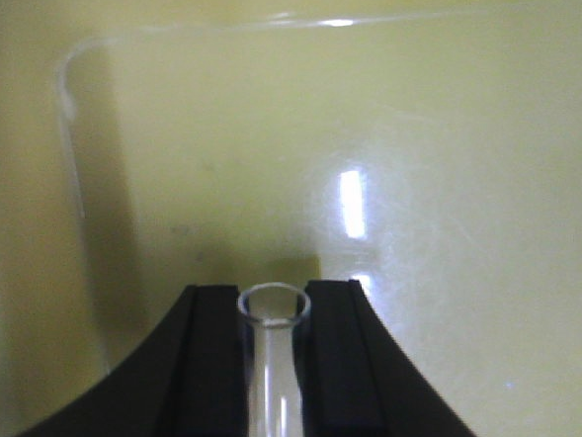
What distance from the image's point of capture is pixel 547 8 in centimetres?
14.0

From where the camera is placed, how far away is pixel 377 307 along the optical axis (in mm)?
152

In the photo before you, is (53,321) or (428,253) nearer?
(53,321)

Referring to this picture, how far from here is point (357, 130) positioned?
141mm

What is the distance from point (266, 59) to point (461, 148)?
0.063 metres

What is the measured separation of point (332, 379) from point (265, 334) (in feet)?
0.124

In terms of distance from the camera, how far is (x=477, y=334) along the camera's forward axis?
0.153 metres

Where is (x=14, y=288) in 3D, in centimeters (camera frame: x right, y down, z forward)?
(-6.1, 1.5, 10.7)

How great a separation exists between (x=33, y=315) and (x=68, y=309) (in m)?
0.016

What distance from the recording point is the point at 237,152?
135 millimetres

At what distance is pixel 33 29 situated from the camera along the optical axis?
0.106m

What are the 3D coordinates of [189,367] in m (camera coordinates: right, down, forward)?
(-0.017, 0.025, 0.082)

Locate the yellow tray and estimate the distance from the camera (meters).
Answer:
(439, 178), 0.146 meters

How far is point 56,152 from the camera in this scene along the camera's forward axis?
0.406 ft

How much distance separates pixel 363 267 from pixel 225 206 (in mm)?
45

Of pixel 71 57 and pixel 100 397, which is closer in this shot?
pixel 100 397

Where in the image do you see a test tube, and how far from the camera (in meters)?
[271, 377], 0.127 meters

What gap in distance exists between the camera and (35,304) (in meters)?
0.113
